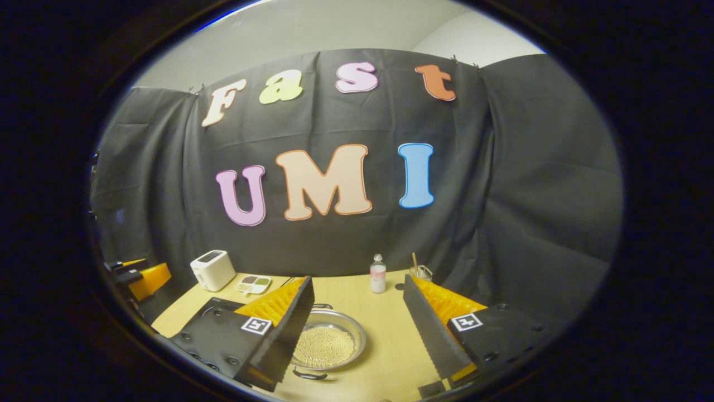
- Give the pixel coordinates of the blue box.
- I don't see the blue box anywhere in the frame.
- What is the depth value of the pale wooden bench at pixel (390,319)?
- 19 inches
